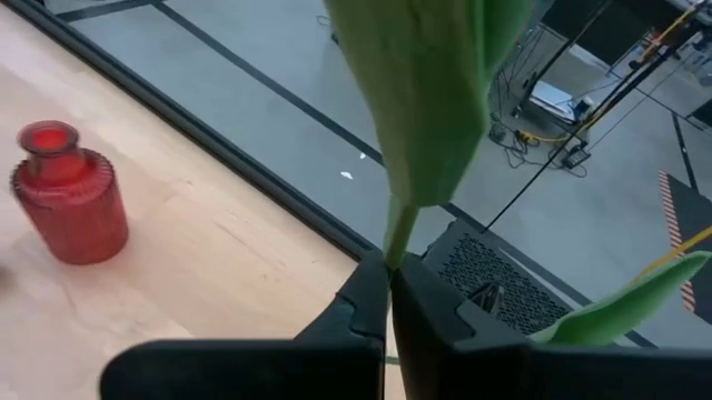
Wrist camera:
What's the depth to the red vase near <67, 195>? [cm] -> Roughly 24.4 centimetres
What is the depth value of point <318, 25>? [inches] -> Roughly 94.3 inches
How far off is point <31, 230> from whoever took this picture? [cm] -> Roughly 30.6 centimetres
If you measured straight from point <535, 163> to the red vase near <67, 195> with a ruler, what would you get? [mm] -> Roughly 2523 millimetres
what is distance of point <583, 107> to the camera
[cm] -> Roughly 267.2 centimetres
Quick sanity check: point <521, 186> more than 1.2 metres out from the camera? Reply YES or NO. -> YES
